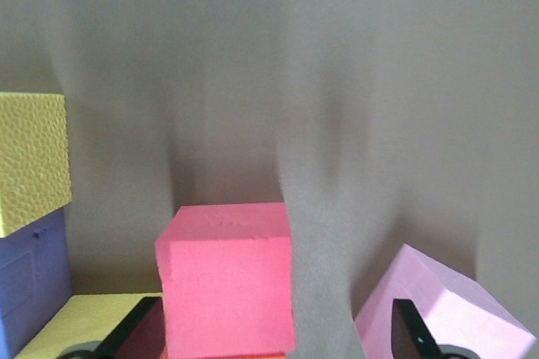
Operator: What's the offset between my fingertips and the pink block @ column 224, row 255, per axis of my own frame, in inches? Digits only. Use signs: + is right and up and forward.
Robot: (-1.0, +1.0, +0.5)
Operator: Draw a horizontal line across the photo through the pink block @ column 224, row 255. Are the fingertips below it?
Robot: yes
